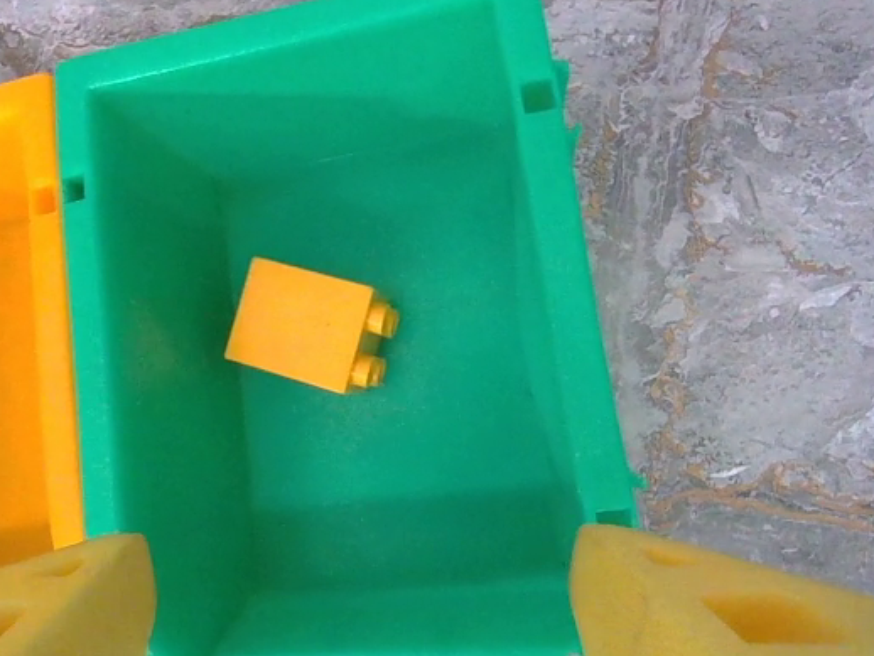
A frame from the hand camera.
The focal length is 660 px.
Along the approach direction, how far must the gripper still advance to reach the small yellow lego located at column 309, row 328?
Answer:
Roughly 4 inches.
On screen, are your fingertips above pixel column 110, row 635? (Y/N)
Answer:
Y.
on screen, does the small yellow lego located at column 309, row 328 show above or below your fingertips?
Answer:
Above.
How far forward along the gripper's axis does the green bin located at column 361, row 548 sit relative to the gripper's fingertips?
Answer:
Roughly 4 inches.
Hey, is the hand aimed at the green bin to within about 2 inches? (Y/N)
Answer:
N.
